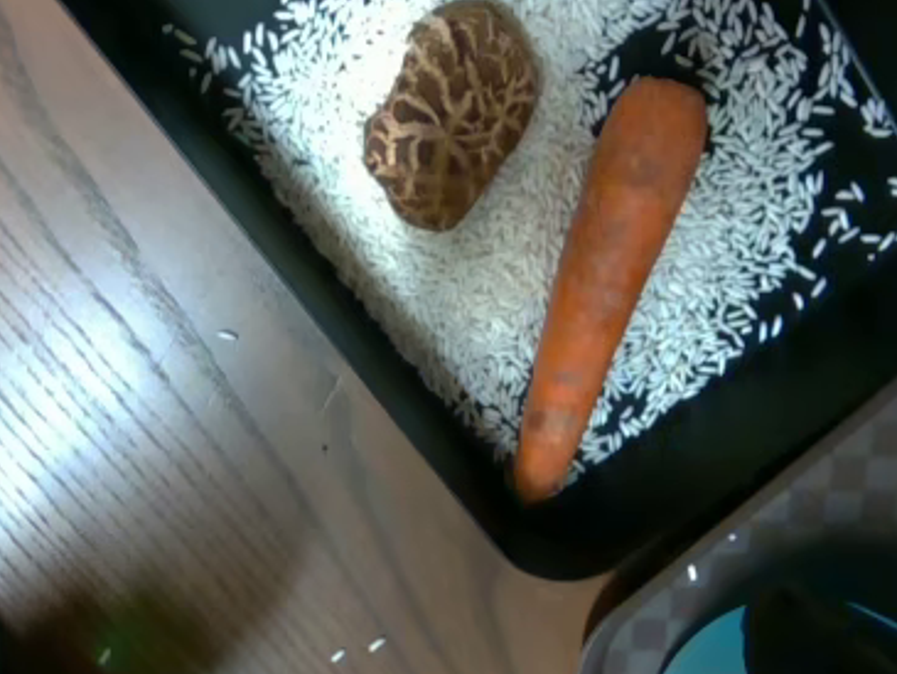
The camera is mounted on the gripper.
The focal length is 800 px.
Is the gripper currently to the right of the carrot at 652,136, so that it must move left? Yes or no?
No
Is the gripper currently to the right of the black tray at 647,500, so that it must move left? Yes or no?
No
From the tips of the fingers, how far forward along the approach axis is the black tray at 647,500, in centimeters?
The black tray at 647,500 is 14.2 cm ahead.
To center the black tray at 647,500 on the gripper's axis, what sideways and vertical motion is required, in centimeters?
You'd move 9.1 cm right and 8.9 cm down.
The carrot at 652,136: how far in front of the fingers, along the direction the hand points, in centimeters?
Roughly 15.3 cm.
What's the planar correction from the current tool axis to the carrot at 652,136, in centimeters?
Go 7.8 cm right and 2.7 cm up.
